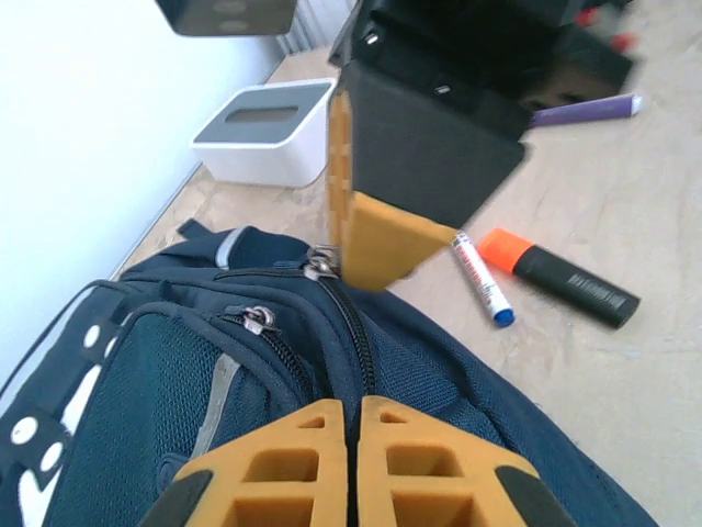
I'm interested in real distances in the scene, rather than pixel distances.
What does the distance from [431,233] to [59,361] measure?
0.840 feet

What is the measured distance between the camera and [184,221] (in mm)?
535

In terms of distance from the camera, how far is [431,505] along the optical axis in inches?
2.36

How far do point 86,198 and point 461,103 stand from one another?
0.54 metres

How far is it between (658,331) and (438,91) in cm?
21.9

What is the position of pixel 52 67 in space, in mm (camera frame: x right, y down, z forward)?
(-339, -222, 487)

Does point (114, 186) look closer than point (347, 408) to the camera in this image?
No

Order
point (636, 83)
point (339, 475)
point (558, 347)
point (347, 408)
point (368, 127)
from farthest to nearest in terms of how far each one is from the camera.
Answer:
point (636, 83)
point (558, 347)
point (368, 127)
point (347, 408)
point (339, 475)

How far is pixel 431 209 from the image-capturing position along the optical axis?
0.13 metres

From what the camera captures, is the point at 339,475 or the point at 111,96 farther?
the point at 111,96

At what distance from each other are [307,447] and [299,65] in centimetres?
75.5

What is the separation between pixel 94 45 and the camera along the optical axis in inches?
20.74

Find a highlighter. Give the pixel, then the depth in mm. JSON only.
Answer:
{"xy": [559, 275], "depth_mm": 279}

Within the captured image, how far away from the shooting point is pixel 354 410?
0.08 metres

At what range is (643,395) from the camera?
0.755ft

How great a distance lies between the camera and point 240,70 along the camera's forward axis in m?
0.75

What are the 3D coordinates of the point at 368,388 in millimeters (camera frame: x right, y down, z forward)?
(5, 32, 109)

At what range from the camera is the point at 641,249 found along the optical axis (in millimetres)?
284
